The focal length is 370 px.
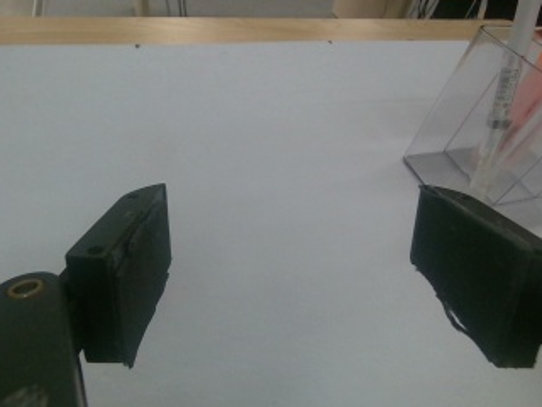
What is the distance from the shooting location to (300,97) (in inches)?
12.64

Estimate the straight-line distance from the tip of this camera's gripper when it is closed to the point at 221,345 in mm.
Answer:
91

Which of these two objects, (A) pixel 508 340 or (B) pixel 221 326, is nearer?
(A) pixel 508 340

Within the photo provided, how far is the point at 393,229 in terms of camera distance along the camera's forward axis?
237 millimetres

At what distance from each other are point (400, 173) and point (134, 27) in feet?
1.042

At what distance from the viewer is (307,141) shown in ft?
0.927

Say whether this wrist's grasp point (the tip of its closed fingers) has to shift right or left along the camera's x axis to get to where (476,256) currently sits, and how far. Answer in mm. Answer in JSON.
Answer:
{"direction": "right", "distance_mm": 40}

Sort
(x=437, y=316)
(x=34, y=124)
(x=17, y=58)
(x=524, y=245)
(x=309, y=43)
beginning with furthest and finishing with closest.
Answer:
(x=309, y=43) > (x=17, y=58) > (x=34, y=124) > (x=437, y=316) > (x=524, y=245)

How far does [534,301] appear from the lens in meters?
0.071

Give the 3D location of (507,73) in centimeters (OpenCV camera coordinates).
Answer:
(13.8, -7.6, 22.0)

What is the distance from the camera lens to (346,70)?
1.202 ft

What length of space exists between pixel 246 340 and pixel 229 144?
141 millimetres

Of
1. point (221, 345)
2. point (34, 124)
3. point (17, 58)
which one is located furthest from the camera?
point (17, 58)

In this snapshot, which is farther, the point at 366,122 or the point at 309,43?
the point at 309,43

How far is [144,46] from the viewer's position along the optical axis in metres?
0.331

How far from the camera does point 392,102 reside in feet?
1.122

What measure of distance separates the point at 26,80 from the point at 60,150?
0.288 feet

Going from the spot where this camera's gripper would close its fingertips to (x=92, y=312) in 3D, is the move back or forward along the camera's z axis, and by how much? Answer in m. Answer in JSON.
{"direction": "back", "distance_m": 0.045}

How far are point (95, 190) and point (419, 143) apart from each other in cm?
22.6

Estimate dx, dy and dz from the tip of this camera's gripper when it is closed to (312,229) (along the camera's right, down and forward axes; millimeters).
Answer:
(20, 14, 114)

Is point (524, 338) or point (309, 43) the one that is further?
point (309, 43)

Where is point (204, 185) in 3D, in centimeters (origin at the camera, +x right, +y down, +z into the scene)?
(-4.3, -1.1, 23.3)

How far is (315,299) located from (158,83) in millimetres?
215

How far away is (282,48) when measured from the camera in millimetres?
373

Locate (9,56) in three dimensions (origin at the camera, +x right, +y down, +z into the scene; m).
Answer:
(-0.212, -0.119, 0.286)

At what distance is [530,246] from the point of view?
2.78 inches
